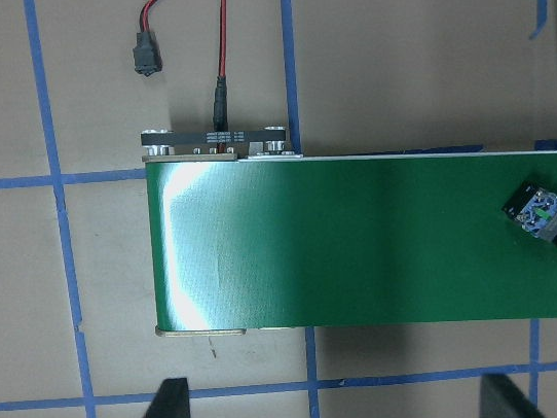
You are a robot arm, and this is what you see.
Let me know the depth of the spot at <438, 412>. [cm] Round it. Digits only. 51
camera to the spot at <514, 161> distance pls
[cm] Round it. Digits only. 40
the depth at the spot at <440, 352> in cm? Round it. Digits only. 50
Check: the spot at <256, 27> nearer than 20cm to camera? no
